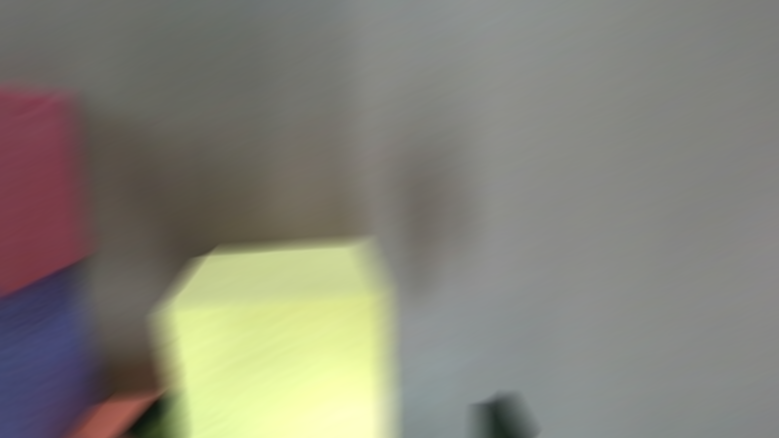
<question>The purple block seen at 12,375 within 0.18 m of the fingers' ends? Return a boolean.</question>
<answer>True</answer>
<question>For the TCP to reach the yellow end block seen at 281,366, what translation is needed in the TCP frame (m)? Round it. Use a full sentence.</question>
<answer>Getting the fingertips onto the yellow end block seen at 281,366 requires moving 0.01 m left, 0.03 m up and 0.03 m back.</answer>
